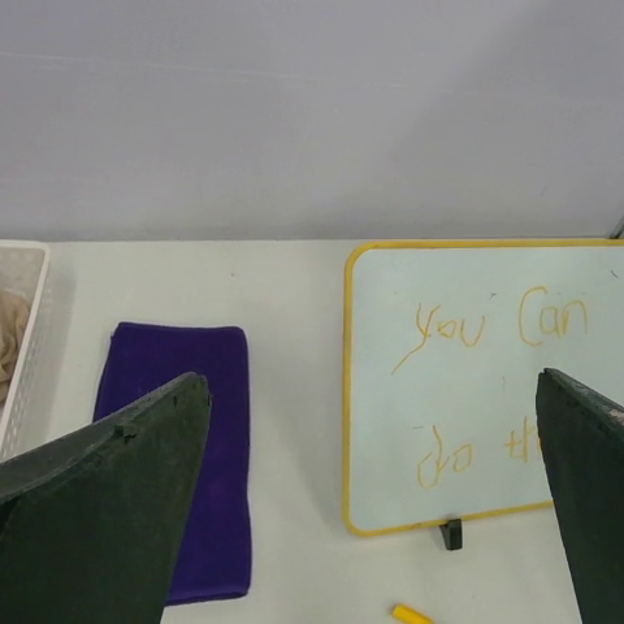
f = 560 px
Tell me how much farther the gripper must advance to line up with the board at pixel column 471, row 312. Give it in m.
That'd be 0.242 m.
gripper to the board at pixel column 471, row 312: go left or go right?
My answer: right.
